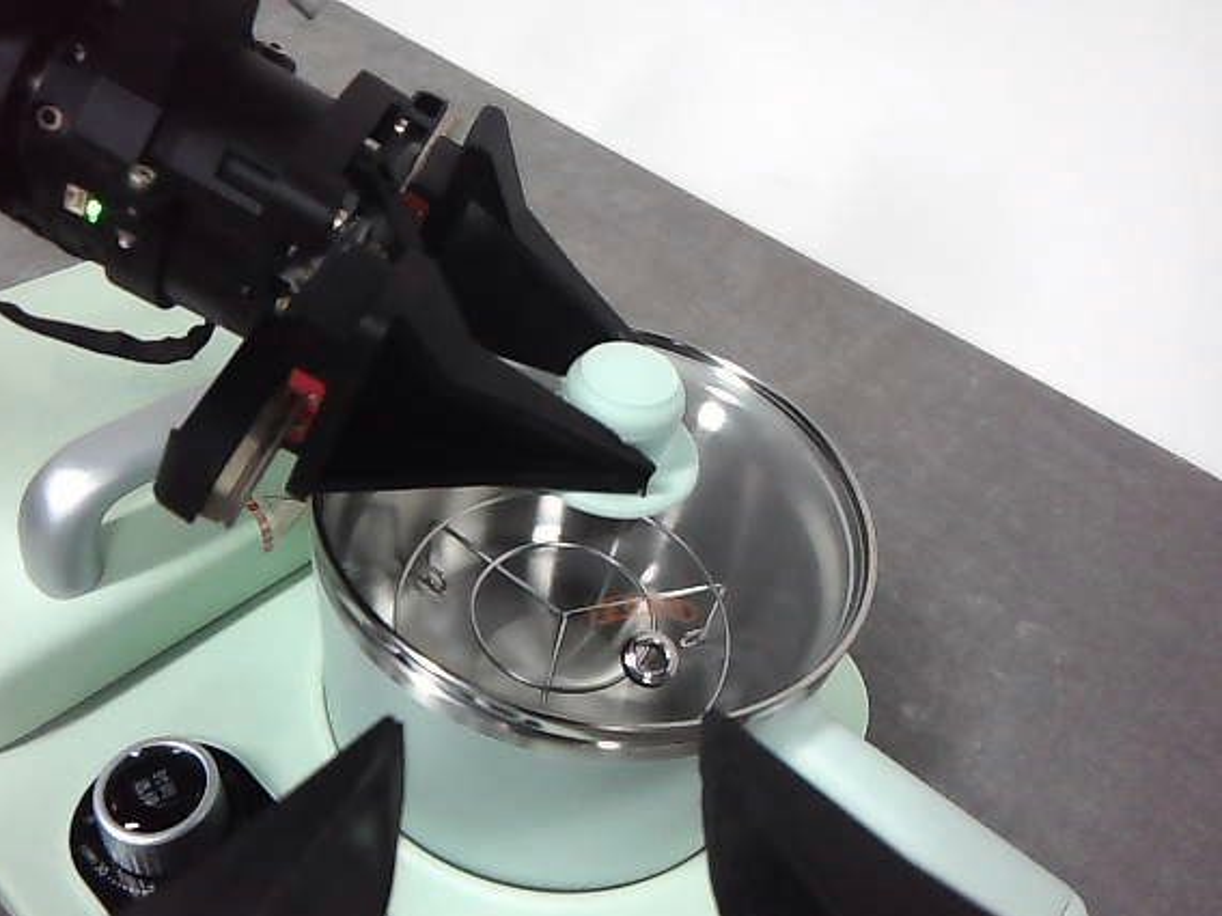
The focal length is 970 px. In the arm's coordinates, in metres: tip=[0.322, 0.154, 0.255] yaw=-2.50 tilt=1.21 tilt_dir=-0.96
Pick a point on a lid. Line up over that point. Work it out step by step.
Lid: pixel (563, 623)
Where the gripper would land: below the picture
Error right in the picture ≈ 0.018 m
Error up in the picture ≈ 0.141 m
Picture right, in the arm's axes = (cos(yaw), sin(yaw)) = (cos(-2.50), sin(-2.50)) = (-0.801, -0.598)
Picture up, in the arm's axes = (-sin(yaw), cos(yaw)) = (0.598, -0.801)
Move = error right * picture right + error up * picture up = 0.018 * (-0.801, -0.598) + 0.141 * (0.598, -0.801) = (0.070, -0.124) m
Target = tip + move = (0.322, 0.154) + (0.070, -0.124) = (0.392, 0.030) m
Length of the move = sqrt(0.070^2 + (-0.124)^2) = 0.142 m
Already lined up (within 0.02 m)? 0.142 >= 0.02, so no
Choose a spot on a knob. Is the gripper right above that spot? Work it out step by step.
Knob: pixel (156, 798)
Where the gripper would land: below the picture
Error right in the picture ≈ -0.093 m
Error up in the picture ≈ 0.074 m
Picture right, in the arm's axes = (cos(yaw), sin(yaw)) = (cos(-2.50), sin(-2.50)) = (-0.801, -0.598)
Picture up, in the arm's axes = (-sin(yaw), cos(yaw)) = (0.598, -0.801)
Move = error right * picture right + error up * picture up = -0.093 * (-0.801, -0.598) + 0.074 * (0.598, -0.801) = (0.119, -0.004) m
Target = tip + move = (0.322, 0.154) + (0.119, -0.004) = (0.441, 0.150) m
Length of the move = sqrt(0.119^2 + (-0.004)^2) = 0.119 m
Lined up (within 0.02 m)? 0.119 >= 0.02, so no
